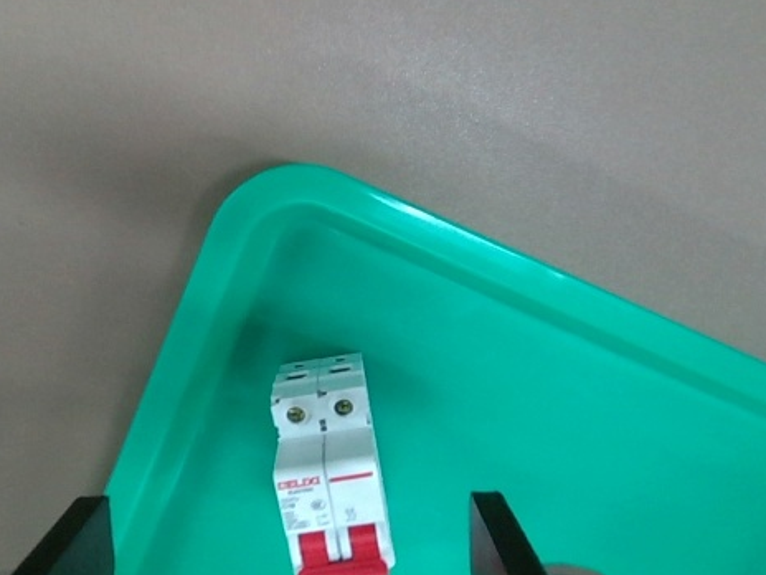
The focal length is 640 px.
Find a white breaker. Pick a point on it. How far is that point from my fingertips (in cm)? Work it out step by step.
Where the fingertips would meet: at (290, 508), depth ≈ 16.4 cm
White breaker: at (326, 470), depth ≈ 21.8 cm
Ahead = object depth - fingertip depth = 21.8 - 16.4 = 5.4 cm
Right of the fingertips ≈ 0.9 cm
Down from the fingertips ≈ 0.7 cm
Straight-line distance = sqrt(ahead^2 + right^2 + down^2) = sqrt(5.4^2 + 0.9^2 + 0.7^2) = 5.5 cm
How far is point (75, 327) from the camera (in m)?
0.273
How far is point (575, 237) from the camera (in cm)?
26.0
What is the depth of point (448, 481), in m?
0.285
